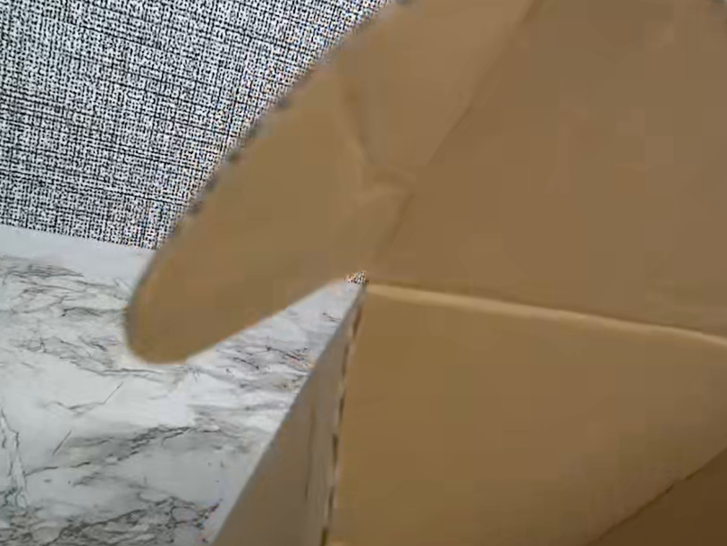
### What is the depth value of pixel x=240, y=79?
53.6 cm

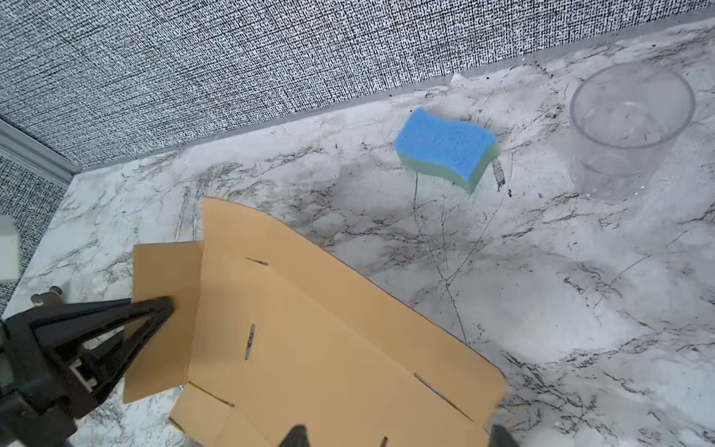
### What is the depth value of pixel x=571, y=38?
43.7 cm

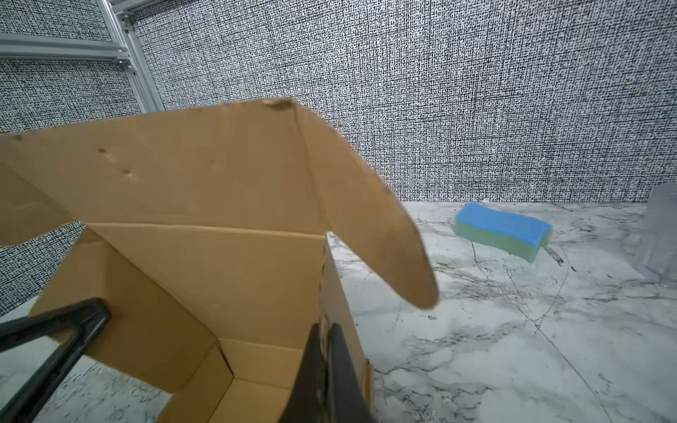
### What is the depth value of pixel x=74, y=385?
26.4 cm

